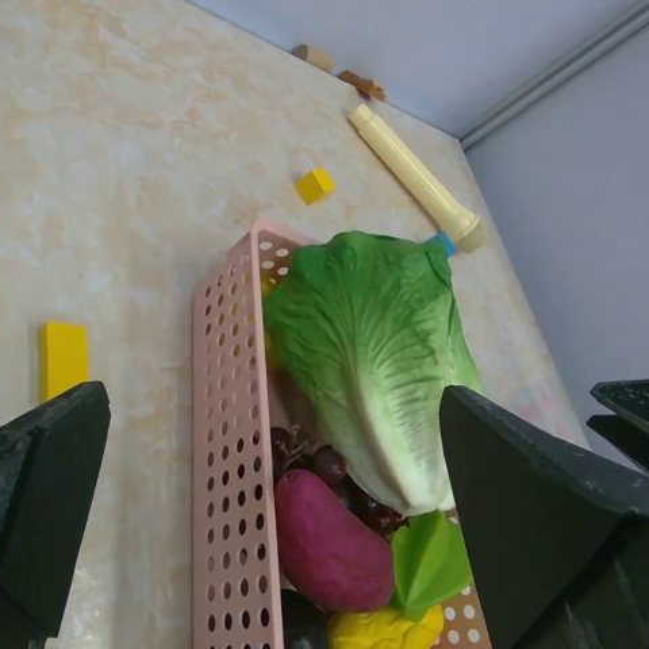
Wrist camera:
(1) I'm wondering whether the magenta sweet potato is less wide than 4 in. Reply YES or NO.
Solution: YES
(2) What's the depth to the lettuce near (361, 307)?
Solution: ~13.6 in
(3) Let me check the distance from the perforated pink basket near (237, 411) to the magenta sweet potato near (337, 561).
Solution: ~3.8 in
